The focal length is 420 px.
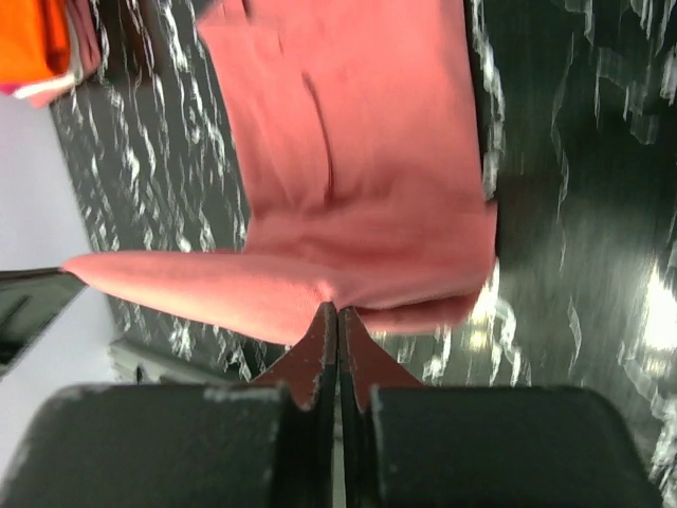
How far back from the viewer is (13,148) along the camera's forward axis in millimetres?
683

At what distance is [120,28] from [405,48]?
40.0 centimetres

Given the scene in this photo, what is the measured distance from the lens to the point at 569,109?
0.772 feet

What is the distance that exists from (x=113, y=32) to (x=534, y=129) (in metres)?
0.51

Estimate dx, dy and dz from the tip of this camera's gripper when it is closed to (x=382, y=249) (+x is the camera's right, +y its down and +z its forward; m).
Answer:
(0.030, -0.026, 0.152)

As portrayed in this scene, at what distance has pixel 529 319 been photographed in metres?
0.28

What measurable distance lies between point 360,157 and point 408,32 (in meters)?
0.09

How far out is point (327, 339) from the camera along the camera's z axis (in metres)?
0.11

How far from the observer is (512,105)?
0.25m

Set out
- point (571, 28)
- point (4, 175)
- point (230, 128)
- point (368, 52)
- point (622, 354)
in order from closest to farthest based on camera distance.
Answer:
point (571, 28)
point (622, 354)
point (368, 52)
point (230, 128)
point (4, 175)

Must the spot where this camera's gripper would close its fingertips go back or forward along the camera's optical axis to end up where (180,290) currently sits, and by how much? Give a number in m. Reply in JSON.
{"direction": "forward", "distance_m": 0.071}

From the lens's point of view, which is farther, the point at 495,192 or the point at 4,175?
the point at 4,175

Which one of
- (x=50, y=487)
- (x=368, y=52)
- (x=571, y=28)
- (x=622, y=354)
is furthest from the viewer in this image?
(x=368, y=52)

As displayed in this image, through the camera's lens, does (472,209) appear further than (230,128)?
No

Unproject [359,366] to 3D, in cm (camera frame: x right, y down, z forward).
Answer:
(0.4, 2.3, 8.9)

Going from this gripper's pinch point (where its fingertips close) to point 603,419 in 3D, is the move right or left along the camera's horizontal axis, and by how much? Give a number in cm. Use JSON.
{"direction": "right", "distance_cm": 2.3}

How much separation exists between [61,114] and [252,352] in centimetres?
50.5

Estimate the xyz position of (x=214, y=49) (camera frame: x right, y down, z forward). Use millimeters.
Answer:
(-120, -195, 383)

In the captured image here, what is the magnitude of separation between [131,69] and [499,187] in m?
0.46

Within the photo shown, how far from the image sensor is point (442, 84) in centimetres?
26.5

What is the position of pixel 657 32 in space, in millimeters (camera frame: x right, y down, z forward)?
(156, -112, 204)

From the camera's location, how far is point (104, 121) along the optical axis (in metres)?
0.57

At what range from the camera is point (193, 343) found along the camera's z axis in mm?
601

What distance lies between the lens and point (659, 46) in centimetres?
20.5

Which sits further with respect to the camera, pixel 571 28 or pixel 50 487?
pixel 571 28

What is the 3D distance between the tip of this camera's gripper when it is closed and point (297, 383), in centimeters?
7.0

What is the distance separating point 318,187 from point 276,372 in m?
0.27
